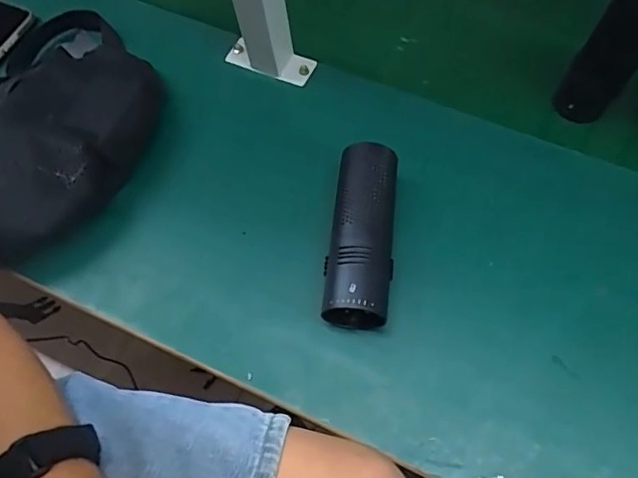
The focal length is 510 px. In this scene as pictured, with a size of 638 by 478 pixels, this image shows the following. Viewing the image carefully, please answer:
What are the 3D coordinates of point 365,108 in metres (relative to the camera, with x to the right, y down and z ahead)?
(0.054, -0.149, 0.583)

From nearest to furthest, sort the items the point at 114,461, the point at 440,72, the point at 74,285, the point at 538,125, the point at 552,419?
the point at 114,461 → the point at 552,419 → the point at 74,285 → the point at 538,125 → the point at 440,72

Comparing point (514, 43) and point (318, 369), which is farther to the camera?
point (514, 43)

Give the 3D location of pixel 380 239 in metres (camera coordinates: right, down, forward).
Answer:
(0.053, 0.000, 0.439)

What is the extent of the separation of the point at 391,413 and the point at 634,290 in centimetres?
23.5

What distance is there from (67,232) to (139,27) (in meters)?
0.316

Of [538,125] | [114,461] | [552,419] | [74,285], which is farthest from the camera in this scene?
[538,125]

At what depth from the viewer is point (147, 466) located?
339 millimetres

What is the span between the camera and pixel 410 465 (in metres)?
0.400

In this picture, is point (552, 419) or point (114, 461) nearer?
point (114, 461)

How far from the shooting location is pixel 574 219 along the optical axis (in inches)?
17.87

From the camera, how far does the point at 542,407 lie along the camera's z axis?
41.8 centimetres

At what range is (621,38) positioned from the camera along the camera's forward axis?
0.437m

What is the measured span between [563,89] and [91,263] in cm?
49.9

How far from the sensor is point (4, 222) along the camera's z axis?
0.485m

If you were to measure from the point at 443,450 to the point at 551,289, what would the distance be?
0.548 ft

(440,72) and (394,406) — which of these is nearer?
(394,406)

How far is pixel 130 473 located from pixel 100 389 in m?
0.085

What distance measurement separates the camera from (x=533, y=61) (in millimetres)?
859

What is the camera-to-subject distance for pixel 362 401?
425 mm

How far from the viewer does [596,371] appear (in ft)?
1.378

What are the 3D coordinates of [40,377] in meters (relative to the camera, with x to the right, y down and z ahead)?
(-0.185, 0.093, 0.360)

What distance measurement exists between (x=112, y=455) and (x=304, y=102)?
1.318ft
